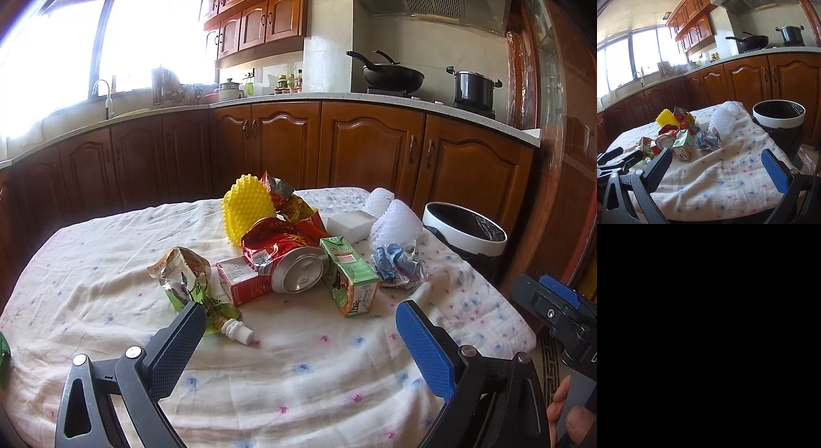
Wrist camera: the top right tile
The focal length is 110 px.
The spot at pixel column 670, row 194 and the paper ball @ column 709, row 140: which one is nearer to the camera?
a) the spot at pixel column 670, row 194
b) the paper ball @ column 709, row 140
a)
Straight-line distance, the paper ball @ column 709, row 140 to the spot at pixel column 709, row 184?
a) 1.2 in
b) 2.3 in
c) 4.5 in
c)
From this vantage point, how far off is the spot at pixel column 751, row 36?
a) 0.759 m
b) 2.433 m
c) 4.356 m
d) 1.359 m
a)
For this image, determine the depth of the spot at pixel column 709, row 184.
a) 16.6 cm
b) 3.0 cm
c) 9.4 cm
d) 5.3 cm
a)
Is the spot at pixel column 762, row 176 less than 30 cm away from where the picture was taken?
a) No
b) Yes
b)
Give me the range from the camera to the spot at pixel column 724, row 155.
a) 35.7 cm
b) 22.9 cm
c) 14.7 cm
b)
